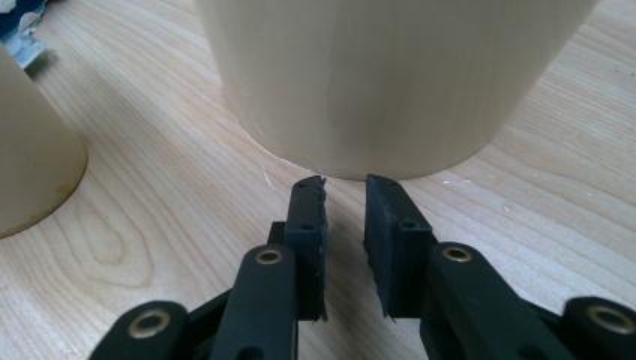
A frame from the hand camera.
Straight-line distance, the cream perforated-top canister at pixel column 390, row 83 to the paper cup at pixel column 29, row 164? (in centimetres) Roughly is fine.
12
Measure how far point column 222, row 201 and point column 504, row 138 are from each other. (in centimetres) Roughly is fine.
12
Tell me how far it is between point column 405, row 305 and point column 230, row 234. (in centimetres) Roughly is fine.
6
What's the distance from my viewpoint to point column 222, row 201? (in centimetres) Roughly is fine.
12
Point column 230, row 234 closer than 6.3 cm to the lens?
no
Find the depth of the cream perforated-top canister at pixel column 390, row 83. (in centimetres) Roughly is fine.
9
